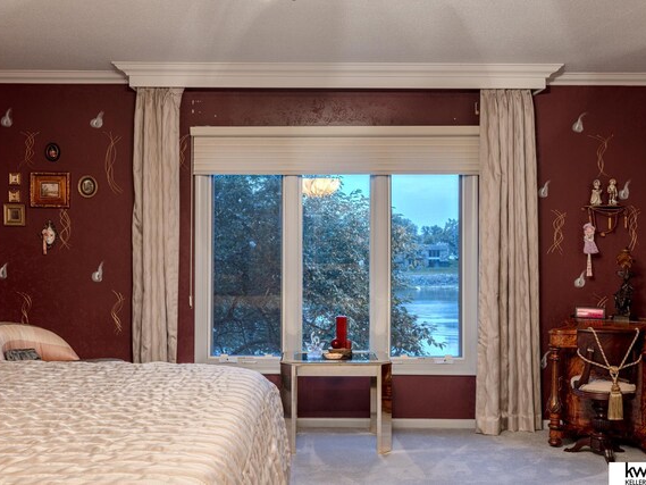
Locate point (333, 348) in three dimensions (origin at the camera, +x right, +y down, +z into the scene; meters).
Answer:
(0.07, 0.69, 4.46)

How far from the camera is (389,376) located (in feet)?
14.0

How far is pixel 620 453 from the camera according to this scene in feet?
13.6

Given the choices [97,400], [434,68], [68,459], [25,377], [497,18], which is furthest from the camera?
[434,68]

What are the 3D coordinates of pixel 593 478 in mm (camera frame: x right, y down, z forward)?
(1450, 1267, 3671)

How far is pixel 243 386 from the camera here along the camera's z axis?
9.08 ft

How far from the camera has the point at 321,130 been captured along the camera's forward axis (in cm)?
481

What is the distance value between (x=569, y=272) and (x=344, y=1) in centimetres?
255

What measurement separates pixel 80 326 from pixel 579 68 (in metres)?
3.89

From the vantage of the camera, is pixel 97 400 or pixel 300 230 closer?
pixel 97 400

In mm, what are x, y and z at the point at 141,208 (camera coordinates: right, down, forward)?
(-1255, -235, 4772)

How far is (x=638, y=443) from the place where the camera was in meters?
4.25

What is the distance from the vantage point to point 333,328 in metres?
4.98

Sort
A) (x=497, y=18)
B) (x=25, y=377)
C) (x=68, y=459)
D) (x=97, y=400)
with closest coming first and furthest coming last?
(x=68, y=459) < (x=97, y=400) < (x=25, y=377) < (x=497, y=18)

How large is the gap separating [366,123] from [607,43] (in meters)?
1.64

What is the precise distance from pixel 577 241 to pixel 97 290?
3403 millimetres

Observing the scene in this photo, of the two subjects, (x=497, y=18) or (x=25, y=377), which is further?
(x=497, y=18)

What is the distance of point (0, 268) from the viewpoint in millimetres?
4888

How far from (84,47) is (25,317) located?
195 cm

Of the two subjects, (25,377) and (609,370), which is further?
(609,370)

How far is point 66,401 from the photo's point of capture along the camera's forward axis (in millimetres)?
2433

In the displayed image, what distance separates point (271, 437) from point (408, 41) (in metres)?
2.49

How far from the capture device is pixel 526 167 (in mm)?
4731
